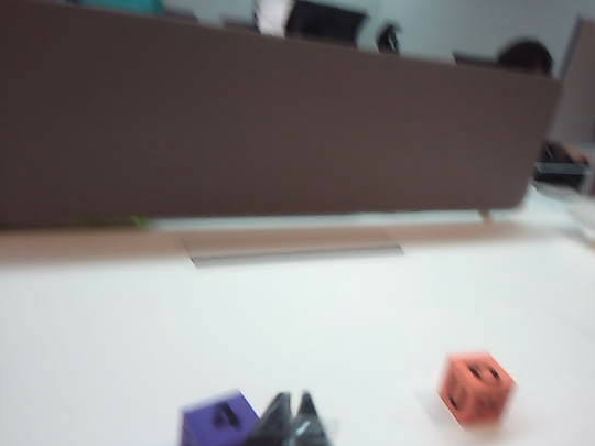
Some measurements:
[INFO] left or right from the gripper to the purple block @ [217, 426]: Left
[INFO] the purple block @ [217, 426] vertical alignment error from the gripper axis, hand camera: 254 mm down
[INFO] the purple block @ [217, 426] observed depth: 389 mm
